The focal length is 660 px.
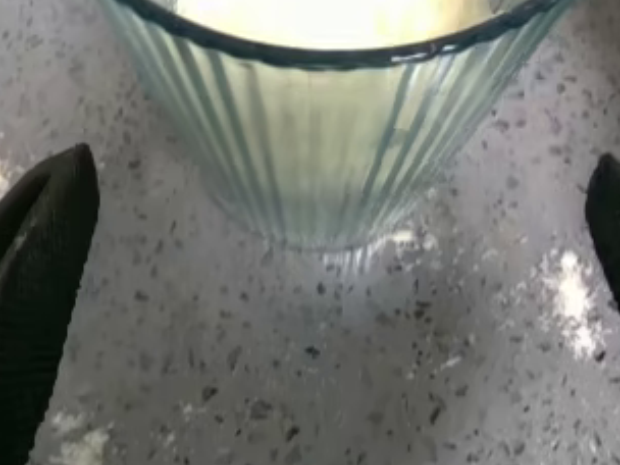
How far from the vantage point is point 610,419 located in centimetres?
16.9

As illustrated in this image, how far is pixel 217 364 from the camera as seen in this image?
17.2 cm

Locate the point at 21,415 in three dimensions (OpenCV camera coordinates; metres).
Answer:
(-0.039, 0.025, 0.088)

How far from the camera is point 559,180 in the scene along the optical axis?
7.40 inches

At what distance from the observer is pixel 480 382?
0.562 ft

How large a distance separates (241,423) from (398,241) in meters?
0.063

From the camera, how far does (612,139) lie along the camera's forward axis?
0.192 m

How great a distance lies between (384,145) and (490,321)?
0.090 m

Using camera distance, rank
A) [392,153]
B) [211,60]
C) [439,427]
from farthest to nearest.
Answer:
1. [439,427]
2. [392,153]
3. [211,60]

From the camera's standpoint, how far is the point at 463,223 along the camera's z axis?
184mm

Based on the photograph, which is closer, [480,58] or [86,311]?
[480,58]

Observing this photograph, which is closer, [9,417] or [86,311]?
[9,417]

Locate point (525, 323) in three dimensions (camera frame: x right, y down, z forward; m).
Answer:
(0.056, 0.024, 0.176)

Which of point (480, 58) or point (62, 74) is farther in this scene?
point (62, 74)

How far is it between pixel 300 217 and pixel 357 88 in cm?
6.6

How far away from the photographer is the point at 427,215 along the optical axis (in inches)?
7.24

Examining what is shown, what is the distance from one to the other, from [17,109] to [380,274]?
0.118 m

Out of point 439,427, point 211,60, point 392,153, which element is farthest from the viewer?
point 439,427

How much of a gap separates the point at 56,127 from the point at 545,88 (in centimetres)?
14.6

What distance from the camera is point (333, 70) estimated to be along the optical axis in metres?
0.076

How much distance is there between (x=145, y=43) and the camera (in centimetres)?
8.7

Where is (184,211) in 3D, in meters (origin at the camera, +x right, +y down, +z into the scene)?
(-0.035, -0.006, 0.184)
